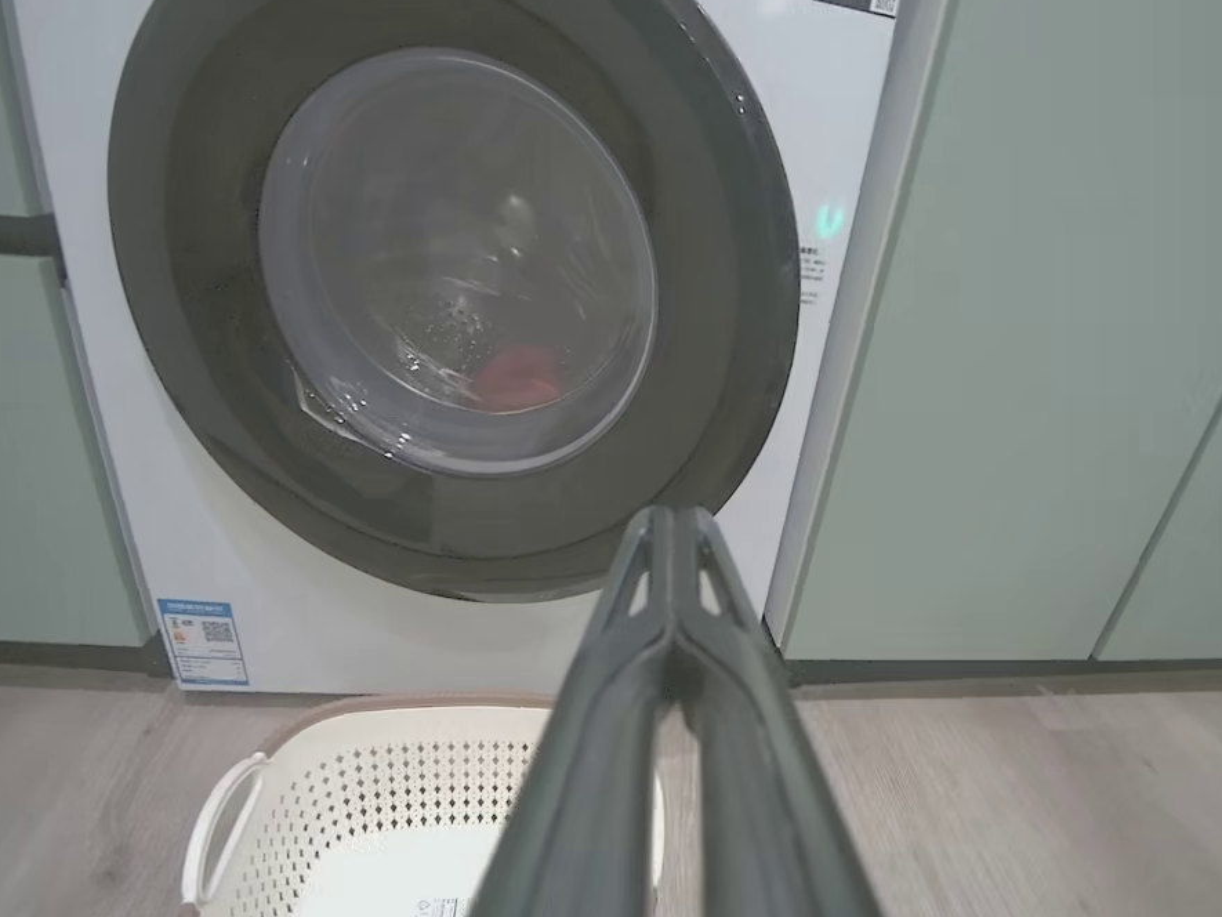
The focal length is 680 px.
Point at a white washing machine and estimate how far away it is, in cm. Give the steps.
Position in the image: (454, 195)
Edges: (78, 331), (826, 331)
Size in pixels = 826 - 78 = 748 px
Physical size ~ 61.5 cm
Depth = focal length * physical size / size in pixels = 680 * 61.5 / 748 = 55.9 cm
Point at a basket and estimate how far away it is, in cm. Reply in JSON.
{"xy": [350, 821], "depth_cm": 59.8}
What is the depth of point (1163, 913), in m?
0.651
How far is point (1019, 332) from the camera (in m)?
0.639
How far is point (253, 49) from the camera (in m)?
0.445
